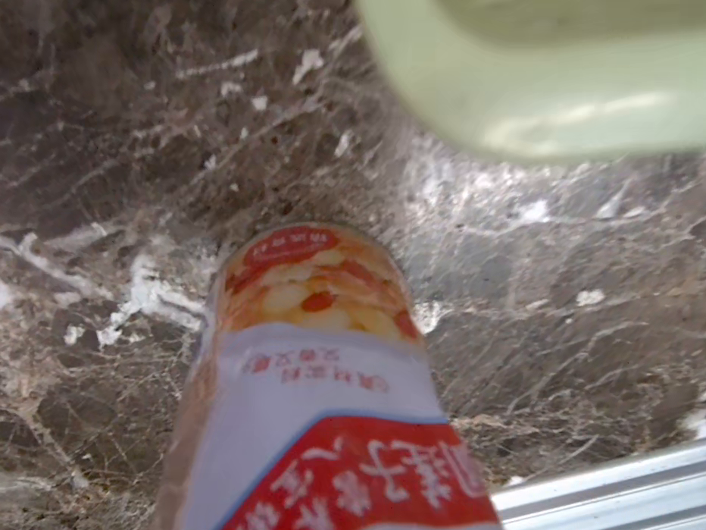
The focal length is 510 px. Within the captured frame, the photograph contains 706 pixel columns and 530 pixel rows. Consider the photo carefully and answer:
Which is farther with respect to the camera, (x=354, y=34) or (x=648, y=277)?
(x=648, y=277)

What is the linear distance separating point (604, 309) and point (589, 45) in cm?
13.6

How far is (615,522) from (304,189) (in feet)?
0.655

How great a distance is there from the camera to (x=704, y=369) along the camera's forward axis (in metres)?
0.185

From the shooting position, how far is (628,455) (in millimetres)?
202

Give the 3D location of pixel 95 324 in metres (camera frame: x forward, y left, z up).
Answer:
(0.152, 0.078, -0.018)

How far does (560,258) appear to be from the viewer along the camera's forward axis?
0.521 feet

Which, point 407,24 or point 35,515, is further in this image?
point 35,515

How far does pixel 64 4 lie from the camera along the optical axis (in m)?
0.119

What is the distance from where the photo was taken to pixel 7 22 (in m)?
0.119

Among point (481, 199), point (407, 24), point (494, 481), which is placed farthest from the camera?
point (494, 481)

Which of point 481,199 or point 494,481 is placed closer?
point 481,199

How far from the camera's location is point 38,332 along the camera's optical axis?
152 mm

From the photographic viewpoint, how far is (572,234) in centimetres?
15.6

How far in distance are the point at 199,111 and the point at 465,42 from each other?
9.6 centimetres

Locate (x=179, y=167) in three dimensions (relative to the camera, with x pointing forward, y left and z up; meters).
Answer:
(0.136, 0.045, 0.023)

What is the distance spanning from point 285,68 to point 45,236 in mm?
78

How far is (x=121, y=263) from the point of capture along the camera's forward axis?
0.476 feet

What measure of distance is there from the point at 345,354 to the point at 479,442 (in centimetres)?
12.2

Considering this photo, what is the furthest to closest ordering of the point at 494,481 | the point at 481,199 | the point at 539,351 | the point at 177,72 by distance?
the point at 494,481 > the point at 539,351 > the point at 481,199 > the point at 177,72

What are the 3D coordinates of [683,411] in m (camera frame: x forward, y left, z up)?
(0.194, -0.128, -0.054)

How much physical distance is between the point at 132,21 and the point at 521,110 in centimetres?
10.3

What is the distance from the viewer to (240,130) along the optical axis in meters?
0.133
